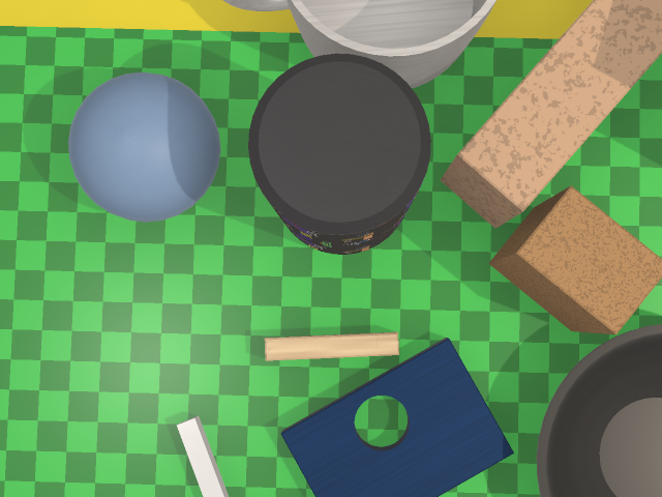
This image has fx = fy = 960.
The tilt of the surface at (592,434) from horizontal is 25 degrees.
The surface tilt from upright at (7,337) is 90 degrees.
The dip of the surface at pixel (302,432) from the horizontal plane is 0 degrees.
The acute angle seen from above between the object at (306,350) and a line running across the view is 2 degrees.
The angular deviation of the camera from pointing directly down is 4 degrees.
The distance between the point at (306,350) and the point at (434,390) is 62 mm.
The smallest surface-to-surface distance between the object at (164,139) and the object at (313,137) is 23 mm.
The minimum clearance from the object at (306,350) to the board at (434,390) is 5 mm.
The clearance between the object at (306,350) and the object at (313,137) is 38 mm.
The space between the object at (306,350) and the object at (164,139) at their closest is 69 mm.
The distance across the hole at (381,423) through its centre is 25 mm.
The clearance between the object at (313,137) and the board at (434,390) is 54 mm.
